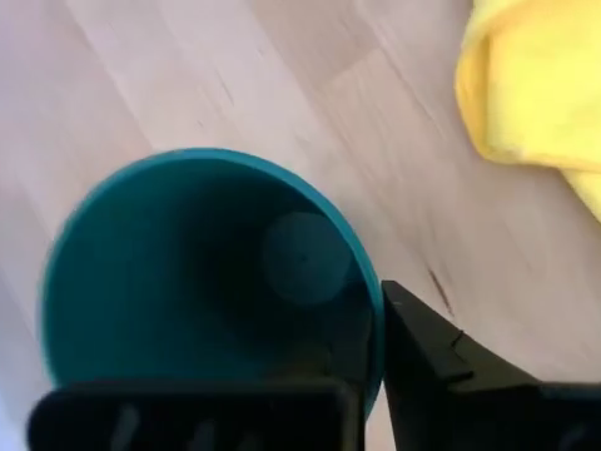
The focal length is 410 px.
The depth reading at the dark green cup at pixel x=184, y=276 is 15 centimetres.
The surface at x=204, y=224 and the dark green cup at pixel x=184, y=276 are 2 centimetres apart.
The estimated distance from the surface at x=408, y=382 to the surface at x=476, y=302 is 15 centimetres.
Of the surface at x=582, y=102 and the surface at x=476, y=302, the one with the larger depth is the surface at x=476, y=302.
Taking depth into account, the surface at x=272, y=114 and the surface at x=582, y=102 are 15 centimetres apart.
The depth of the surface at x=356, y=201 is 22 centimetres.
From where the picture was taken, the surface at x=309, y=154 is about 23 centimetres away.
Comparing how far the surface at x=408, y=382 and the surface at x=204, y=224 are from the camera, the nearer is the surface at x=408, y=382.
